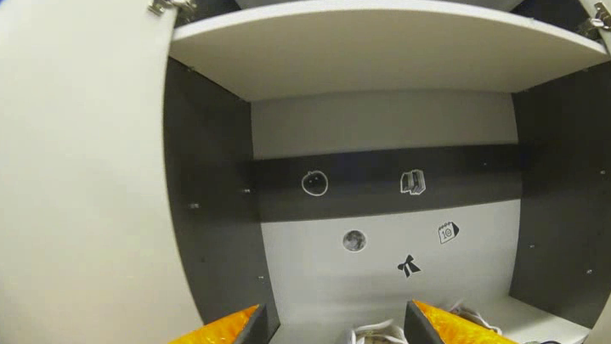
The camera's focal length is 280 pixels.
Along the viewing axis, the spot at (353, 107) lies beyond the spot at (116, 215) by 276 millimetres.
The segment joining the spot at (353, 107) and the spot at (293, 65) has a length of 149 millimetres.
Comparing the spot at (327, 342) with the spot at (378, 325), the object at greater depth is the spot at (327, 342).
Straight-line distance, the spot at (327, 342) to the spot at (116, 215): 388 millimetres.
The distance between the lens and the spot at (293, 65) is 300 millimetres.
